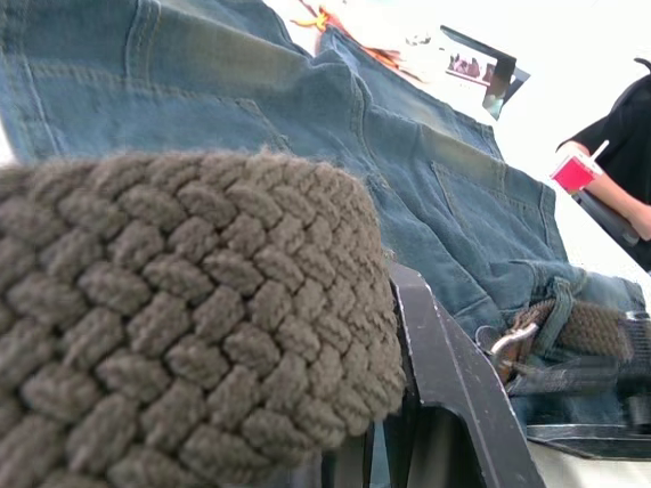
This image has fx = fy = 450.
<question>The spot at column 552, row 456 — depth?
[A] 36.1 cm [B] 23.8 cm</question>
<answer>B</answer>
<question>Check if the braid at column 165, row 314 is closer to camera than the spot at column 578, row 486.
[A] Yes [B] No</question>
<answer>A</answer>
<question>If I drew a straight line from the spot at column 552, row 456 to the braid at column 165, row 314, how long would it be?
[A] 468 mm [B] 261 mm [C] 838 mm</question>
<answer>B</answer>
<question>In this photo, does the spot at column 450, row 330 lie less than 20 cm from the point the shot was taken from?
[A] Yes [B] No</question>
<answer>A</answer>
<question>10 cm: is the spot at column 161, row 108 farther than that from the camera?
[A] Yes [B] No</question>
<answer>A</answer>
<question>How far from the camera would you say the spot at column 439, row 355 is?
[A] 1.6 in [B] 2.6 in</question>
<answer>B</answer>
